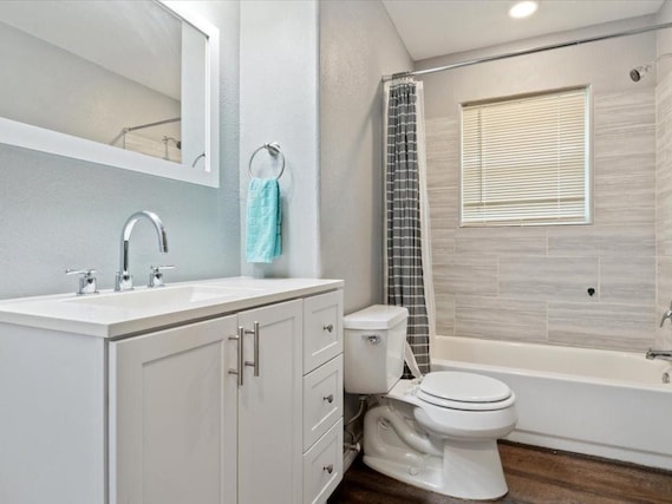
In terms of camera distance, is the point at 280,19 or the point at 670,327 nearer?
the point at 280,19

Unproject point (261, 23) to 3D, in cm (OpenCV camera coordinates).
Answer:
(-34, -106, 184)

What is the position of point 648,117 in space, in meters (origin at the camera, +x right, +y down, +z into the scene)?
(1.94, -0.84, 2.43)

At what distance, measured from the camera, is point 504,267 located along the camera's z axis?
110 inches

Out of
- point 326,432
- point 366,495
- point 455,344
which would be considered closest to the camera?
point 326,432

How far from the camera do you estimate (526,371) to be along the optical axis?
2.20 m

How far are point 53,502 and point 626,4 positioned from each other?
3.40 meters

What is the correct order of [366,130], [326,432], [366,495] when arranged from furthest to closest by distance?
[366,130], [366,495], [326,432]

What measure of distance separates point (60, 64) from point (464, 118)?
8.29 ft

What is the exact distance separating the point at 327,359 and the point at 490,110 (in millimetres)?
2306

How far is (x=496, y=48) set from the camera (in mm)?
2849

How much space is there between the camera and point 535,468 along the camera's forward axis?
76.1 inches

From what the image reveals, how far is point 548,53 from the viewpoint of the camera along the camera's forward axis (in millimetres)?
2668

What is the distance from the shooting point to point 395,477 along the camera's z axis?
6.07 ft

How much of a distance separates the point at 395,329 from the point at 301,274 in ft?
1.70

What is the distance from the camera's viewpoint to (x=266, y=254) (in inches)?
67.0

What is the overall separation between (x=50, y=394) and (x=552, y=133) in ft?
9.86

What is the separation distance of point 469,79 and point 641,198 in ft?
4.54

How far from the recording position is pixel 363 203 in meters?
2.19

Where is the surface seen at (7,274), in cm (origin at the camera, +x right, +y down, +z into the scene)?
(-84, 6, 103)

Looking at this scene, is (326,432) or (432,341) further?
(432,341)

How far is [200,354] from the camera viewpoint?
877 mm

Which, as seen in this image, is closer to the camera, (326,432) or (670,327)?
(326,432)
